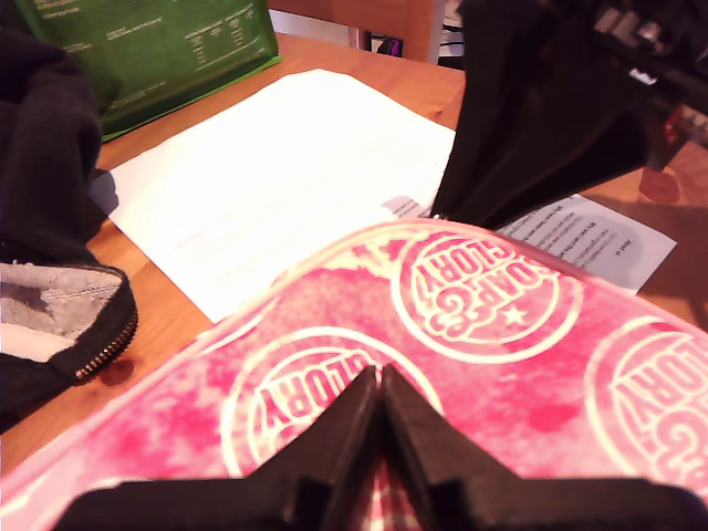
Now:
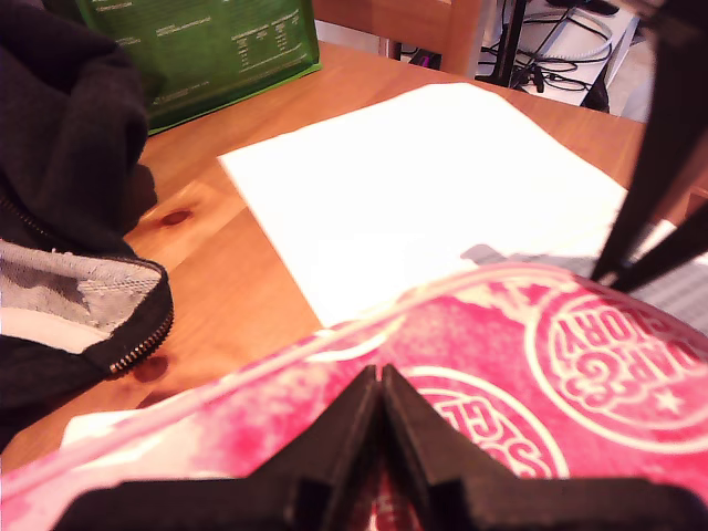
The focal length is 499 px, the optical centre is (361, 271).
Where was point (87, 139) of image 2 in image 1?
[39, 150]
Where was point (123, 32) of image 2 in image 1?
[72, 38]
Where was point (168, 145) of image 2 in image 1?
[129, 148]
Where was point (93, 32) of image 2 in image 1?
[40, 42]
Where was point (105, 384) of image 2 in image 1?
[73, 390]
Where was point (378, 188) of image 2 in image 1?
[339, 180]
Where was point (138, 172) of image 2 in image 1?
[99, 177]
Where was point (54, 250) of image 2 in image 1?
[15, 262]
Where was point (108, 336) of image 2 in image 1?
[73, 343]
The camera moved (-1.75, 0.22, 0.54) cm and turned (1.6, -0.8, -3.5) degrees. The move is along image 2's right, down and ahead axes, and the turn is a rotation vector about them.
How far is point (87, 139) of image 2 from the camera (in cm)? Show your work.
Same point in image 1: (39, 150)
Lens distortion: small
With the camera's turn undone = (39, 150) rotated by (-1.6, 0.8, 3.5) degrees = (58, 147)
Shift in x = 58 - 87 = -29 px
Pixels from centre = 58 - 361 = -303 px
Depth = (focal length * move right - pixels from centre * move ahead) / shift = (499 * (-1.75) - (-303) * 0.54) / (-29) = (-873.25 - (-163.62)) / (-29) = -709.63 / (-29) = 24.5 cm
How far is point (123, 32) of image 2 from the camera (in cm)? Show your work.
Same point in image 1: (72, 38)
Lens distortion: small
With the camera's turn undone = (72, 38) rotated by (-1.6, 0.8, 3.5) degrees = (99, 40)
Shift in x = 99 - 123 = -24 px
Pixels from centre = 99 - 361 = -262 px
Depth = (focal length * move right - pixels from centre * move ahead) / shift = (499 * (-1.75) - (-262) * 0.54) / (-24) = (-873.25 - (-141.48)) / (-24) = -731.77 / (-24) = 30.5 cm
